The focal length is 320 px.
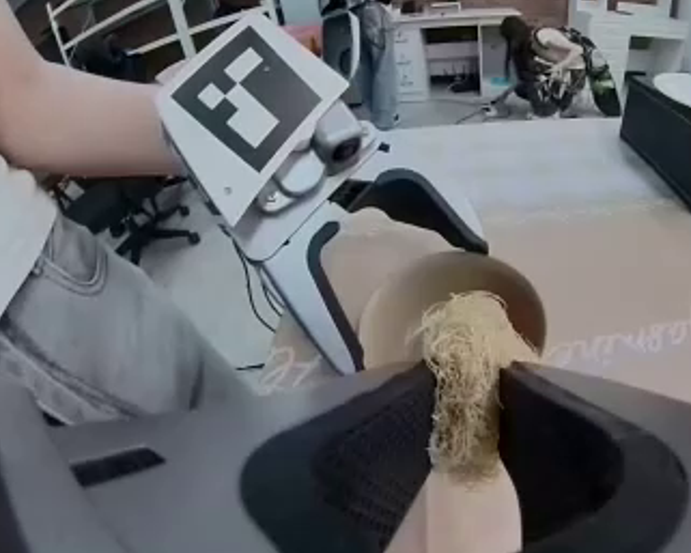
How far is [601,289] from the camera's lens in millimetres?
205

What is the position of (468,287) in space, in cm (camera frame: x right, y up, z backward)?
(8.6, -1.0, -22.5)

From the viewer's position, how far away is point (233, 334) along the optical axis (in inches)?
59.13

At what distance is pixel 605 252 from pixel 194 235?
2131mm

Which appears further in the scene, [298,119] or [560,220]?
[560,220]

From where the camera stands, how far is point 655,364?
0.507 feet

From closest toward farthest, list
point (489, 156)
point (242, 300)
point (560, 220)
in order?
1. point (560, 220)
2. point (489, 156)
3. point (242, 300)

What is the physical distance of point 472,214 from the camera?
0.200m

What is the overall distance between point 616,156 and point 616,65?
2.789 m

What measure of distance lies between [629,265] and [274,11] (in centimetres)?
305.4

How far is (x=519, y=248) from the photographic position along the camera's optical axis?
0.261 meters

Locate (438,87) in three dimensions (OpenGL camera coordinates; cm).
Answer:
(79.3, 182.8, -272.0)

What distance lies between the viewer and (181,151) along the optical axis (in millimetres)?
142

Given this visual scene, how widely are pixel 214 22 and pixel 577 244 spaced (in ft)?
10.945

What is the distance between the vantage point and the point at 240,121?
5.70 inches

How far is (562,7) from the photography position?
72.26 inches

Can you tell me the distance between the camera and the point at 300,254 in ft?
0.601

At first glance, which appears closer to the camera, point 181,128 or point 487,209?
point 181,128

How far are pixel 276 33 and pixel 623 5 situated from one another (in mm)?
3569

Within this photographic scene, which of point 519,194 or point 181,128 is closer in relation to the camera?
point 181,128

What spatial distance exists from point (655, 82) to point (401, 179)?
1.091ft

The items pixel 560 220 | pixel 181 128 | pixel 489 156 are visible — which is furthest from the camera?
pixel 489 156

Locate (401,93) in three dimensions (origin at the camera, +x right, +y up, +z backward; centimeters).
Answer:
(41.4, 163.2, -262.5)
